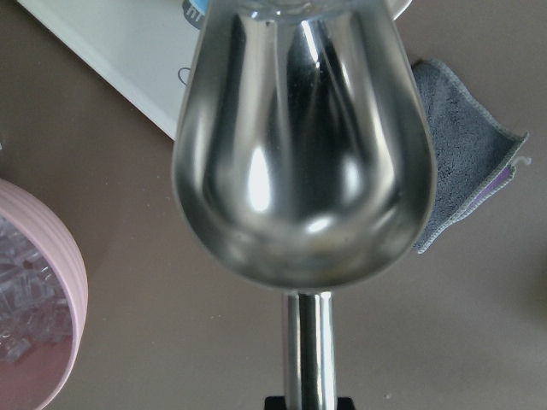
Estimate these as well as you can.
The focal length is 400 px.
the surface at (75, 36) range from camera (centimeters)	28.4
depth of the surface at (358, 261) (centimeters)	15.4
measured depth of the surface at (285, 126) (centimeters)	14.6
the surface at (241, 49) depth estimate (centimeters)	15.5
measured depth of the surface at (289, 68) (centimeters)	15.2
camera depth of the surface at (349, 159) (centimeters)	15.1
line length the surface at (289, 68) to the surface at (241, 49) (centimeters)	2.1
the surface at (422, 49) → the surface at (358, 261) length (centimeters)	22.0
